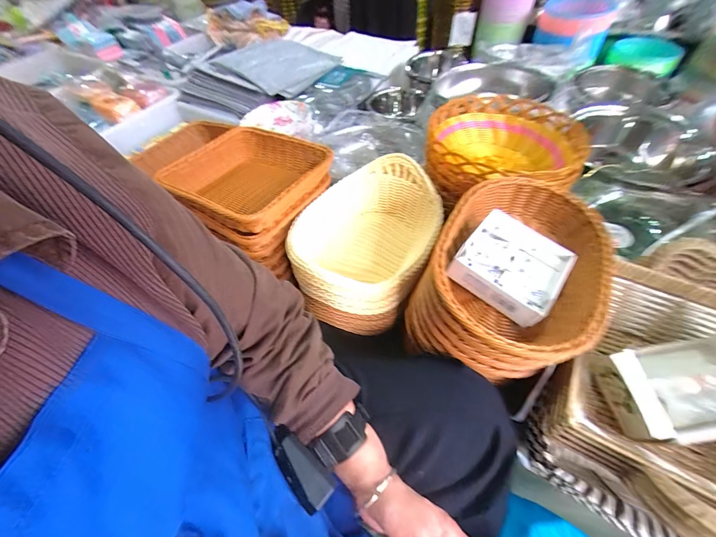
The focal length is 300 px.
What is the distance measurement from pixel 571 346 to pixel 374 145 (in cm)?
74.2

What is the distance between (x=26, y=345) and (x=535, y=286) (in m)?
0.43

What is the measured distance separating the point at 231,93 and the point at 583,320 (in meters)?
1.16

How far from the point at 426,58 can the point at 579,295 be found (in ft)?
3.34

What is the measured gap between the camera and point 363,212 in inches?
25.36

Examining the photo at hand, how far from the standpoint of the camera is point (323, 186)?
1.930 feet

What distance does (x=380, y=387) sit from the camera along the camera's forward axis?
371 mm

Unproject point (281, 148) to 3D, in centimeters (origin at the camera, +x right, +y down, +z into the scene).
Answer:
(-15.6, -24.5, 62.2)

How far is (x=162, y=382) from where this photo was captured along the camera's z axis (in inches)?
6.99

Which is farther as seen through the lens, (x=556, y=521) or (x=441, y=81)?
(x=441, y=81)

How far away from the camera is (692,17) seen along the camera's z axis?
1474 mm

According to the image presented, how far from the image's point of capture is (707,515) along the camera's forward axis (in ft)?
0.78

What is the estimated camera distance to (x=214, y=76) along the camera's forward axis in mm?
1063

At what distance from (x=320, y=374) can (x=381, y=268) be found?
0.854 ft

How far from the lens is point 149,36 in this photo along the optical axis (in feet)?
4.44

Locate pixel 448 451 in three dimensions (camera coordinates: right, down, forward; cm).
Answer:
(10.1, 20.2, 33.6)

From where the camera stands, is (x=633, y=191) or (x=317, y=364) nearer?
(x=317, y=364)

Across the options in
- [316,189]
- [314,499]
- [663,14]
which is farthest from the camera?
[663,14]

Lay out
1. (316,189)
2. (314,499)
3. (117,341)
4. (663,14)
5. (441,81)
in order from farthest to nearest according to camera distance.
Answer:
(663,14), (441,81), (316,189), (314,499), (117,341)

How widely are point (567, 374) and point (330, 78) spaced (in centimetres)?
107.9

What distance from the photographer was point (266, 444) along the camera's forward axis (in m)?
0.30

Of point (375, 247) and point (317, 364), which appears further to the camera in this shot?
point (375, 247)

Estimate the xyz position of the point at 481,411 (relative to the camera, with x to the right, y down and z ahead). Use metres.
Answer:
(0.136, 0.158, 0.335)
